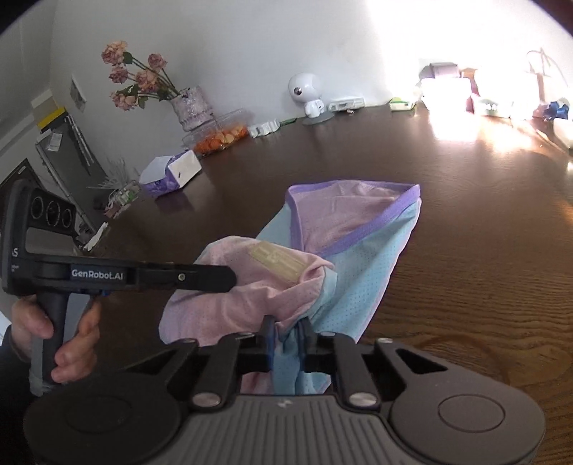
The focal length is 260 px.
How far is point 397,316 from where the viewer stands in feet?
0.534

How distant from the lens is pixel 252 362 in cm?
9.0

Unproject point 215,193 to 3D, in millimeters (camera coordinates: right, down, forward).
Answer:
(-129, -122, 470)

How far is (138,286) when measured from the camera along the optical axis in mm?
141

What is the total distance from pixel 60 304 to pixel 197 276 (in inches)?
4.45

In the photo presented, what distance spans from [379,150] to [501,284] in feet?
0.909

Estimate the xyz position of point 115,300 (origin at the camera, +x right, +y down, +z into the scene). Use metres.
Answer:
(-0.255, 0.062, 0.341)

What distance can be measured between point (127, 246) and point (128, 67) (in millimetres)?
748

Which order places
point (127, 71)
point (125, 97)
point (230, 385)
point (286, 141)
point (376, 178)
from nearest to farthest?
point (230, 385)
point (376, 178)
point (286, 141)
point (127, 71)
point (125, 97)

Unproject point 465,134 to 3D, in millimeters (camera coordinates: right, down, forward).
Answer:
(272, -189, 301)

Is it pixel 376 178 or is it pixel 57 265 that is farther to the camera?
pixel 376 178

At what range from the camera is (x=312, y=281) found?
0.150 m

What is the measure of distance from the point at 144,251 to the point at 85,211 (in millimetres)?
3002

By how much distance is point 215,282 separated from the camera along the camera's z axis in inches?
7.12

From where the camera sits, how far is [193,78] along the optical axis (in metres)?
0.799

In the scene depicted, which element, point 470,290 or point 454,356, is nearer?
point 454,356

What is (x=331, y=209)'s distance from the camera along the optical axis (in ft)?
0.905

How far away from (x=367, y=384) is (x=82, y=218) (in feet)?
11.695

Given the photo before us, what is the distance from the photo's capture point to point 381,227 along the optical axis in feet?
0.722

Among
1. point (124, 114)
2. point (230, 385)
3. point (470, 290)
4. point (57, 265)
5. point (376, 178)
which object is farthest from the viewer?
point (124, 114)

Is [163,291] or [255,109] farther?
[255,109]

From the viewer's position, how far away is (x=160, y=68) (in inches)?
25.59

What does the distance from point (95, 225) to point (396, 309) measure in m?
3.376
